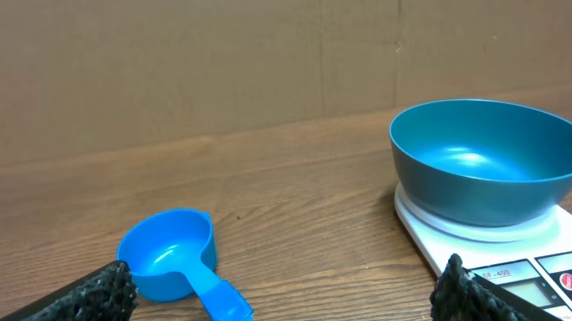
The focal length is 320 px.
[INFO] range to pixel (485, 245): 11in.
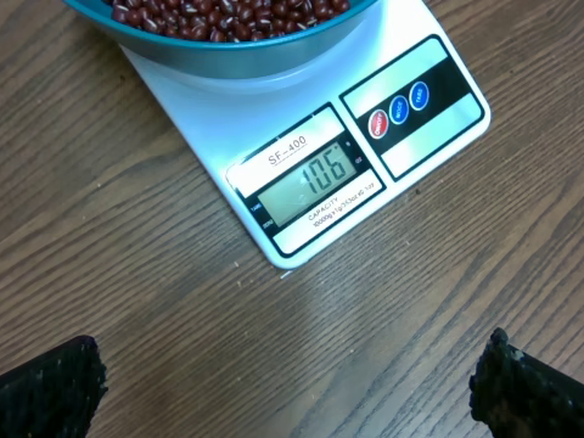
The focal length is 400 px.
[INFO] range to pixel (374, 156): 8in.
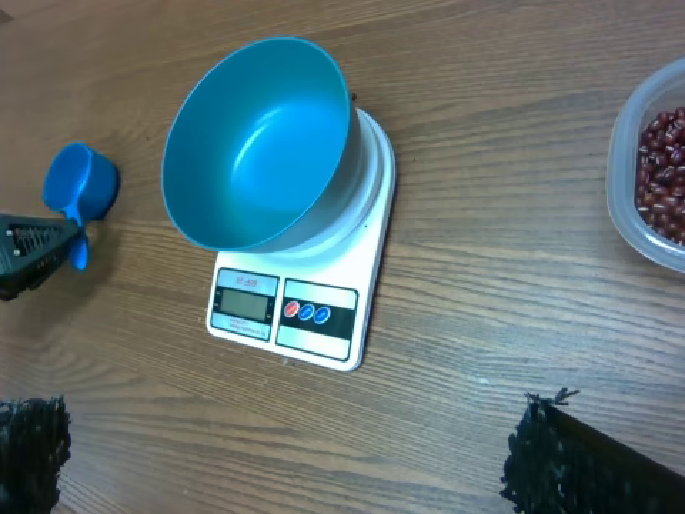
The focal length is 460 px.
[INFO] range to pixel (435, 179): 15in.
